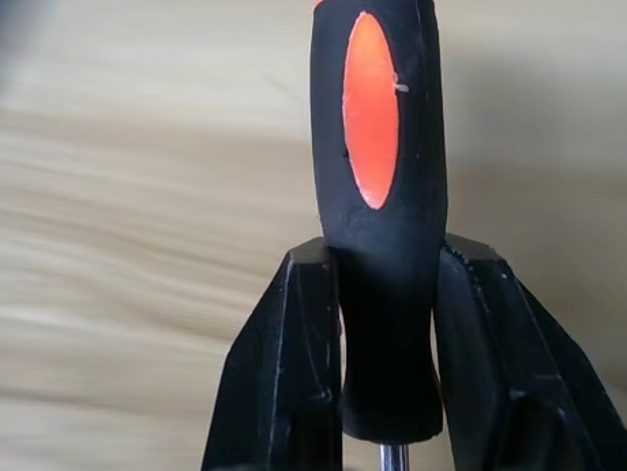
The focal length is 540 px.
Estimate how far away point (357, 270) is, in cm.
9.1
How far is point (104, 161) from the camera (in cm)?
20.6
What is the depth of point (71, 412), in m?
0.169
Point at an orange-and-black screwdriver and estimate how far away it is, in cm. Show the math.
Pixel: (376, 191)
Edges: (325, 232), (445, 225)
Apparent span = sqrt((445 - 325)**2 + (232 - 225)**2) = 120 px
Actual span ~ 2.1 cm
Depth = focal length * actual span / apparent span = 540 * 2.1 / 120 = 9.4 cm
